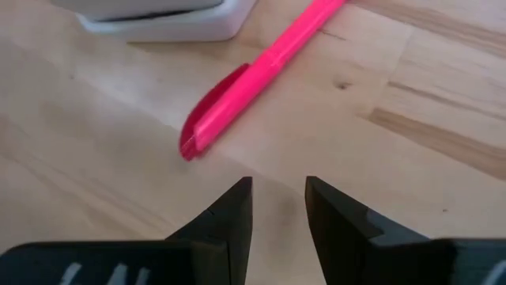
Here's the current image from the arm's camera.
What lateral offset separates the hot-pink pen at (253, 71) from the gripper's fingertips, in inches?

I'd say 0.5 inches to the left.

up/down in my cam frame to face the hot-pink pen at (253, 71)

Up, in its own frame.

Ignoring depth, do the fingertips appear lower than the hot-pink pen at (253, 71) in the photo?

Yes.

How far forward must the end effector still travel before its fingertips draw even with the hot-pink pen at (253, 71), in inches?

About 1.0 inches.

